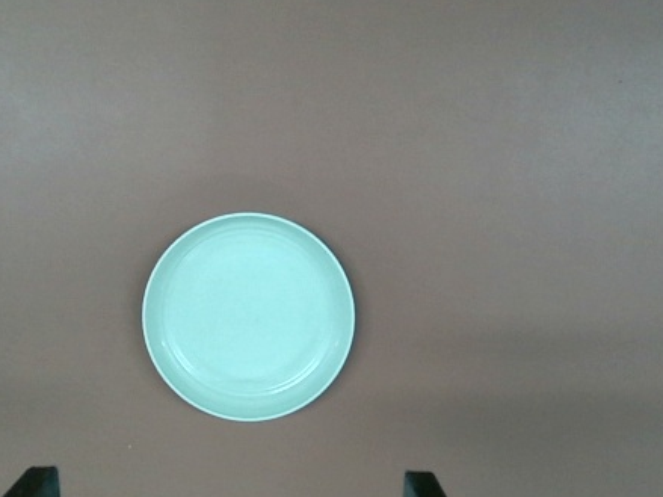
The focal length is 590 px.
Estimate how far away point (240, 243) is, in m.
0.559
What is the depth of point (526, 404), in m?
0.579
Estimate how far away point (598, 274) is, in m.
0.561
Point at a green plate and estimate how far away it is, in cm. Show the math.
Position in the image: (249, 310)
Edges: (142, 317), (354, 317)
Size in pixels = 354 - 142 = 212 px
Actual size ~ 19.9 cm
Distance from the camera = focal length * actual size / size in pixels = 590 * 19.9 / 212 = 55.4 cm
